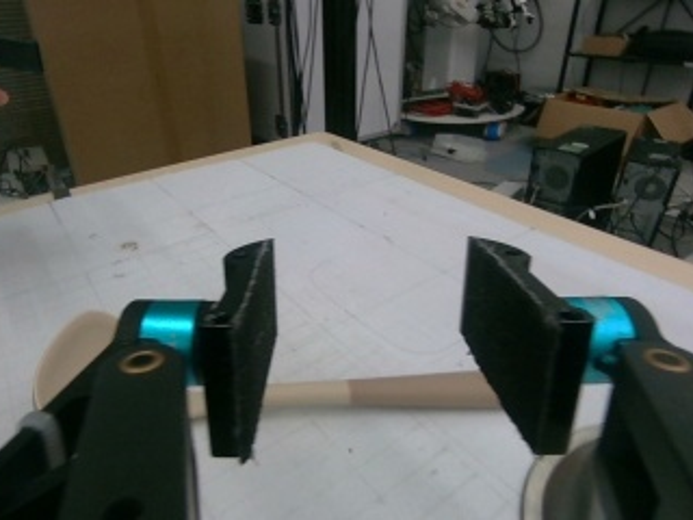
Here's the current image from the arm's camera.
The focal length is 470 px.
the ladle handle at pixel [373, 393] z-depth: 278 mm.
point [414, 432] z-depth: 263 mm.
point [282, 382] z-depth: 296 mm.
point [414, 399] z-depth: 276 mm.
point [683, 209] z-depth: 1836 mm.
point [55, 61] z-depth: 1636 mm.
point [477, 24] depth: 3138 mm.
